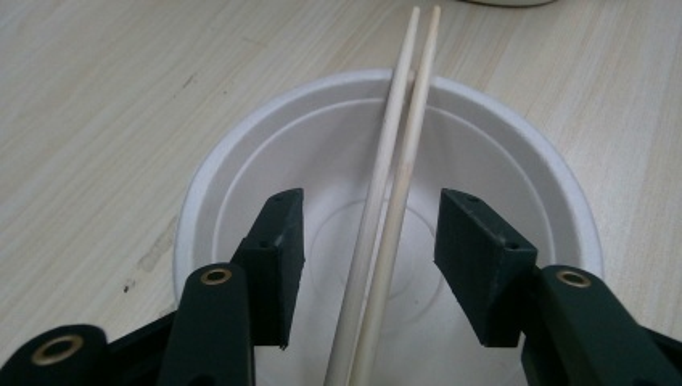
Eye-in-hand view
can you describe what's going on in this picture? a dark two-fingered gripper is held over a round white bowl on a pale wood-grain table. a pair of light wooden chopsticks lies across the bowl, between the gripper's fingers. part of another rounded object just peeks in at the top edge.
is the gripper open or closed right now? it's open
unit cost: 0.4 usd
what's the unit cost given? the unit cost is 0.4 usd.
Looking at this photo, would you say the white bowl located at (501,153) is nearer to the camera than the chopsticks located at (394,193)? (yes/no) no
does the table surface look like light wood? yes, it has a pale wood-grain look.
